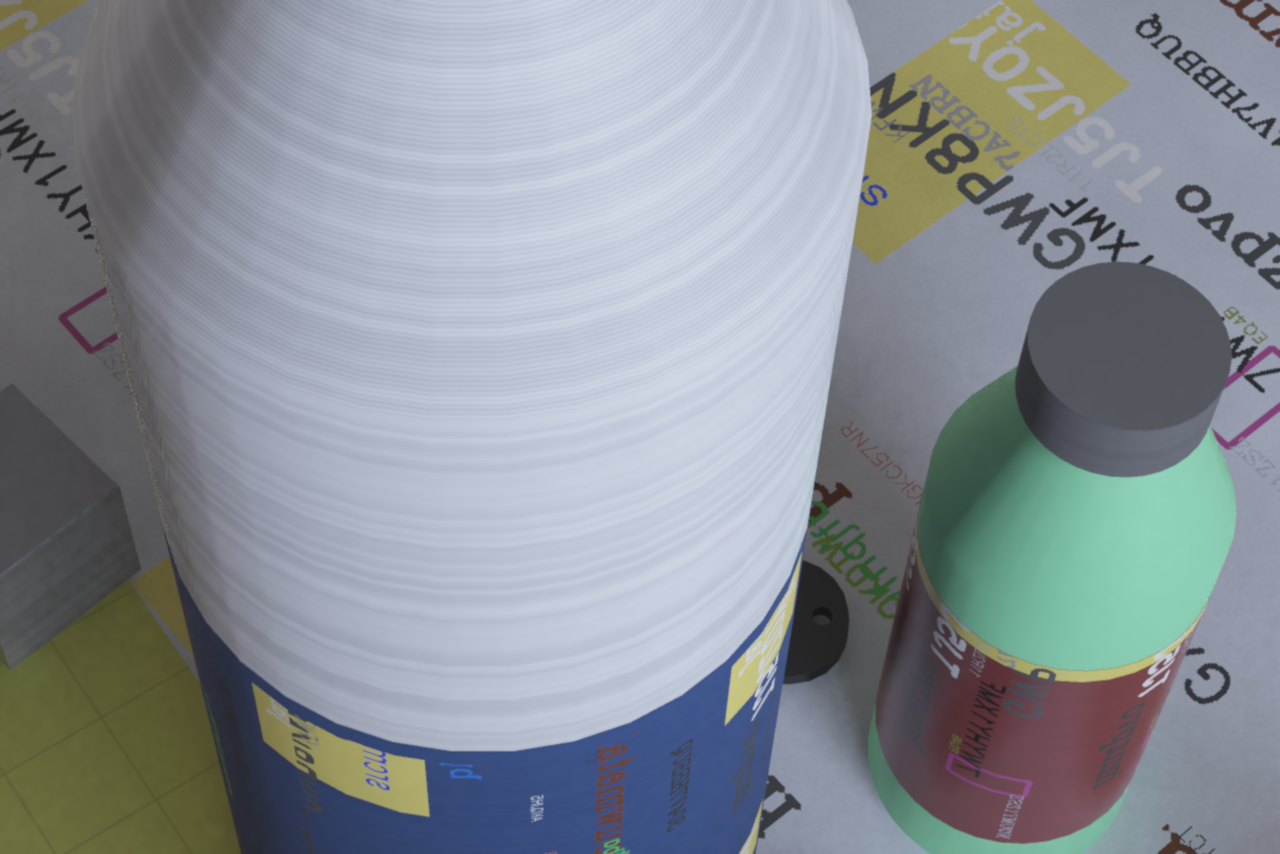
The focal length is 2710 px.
Question: Tell which is farther away: the bottle at (1057, 571) or the point at (815, 602).
Answer: point at (815, 602)

Question: Find the distance between the point at (36, 143) and the camera. (Unit: millimetres) Number only.
Answer: 587

Question: please estimate depth for the point at (724, 597)
(Unit: millimetres) Number only.
Answer: 332

Question: Please determine how far apart the point at (815, 602) and the bottle at (1057, 571) are. (Unit: millimetres) Number only.
Answer: 117

Question: In terms of distance to the camera, which is greater: the point at (117, 229) or the point at (747, 853)?
Answer: point at (747, 853)

Question: The point at (1021, 589) is how far from the camera, in millimetres? Number only.
Answer: 419

Question: Need depth of the point at (548, 155) from the camera. (Unit: millimetres) Number only.
Answer: 262

Question: The point at (1021, 589) to the point at (724, 597), how far, in millimetres? Number only.
Answer: 100

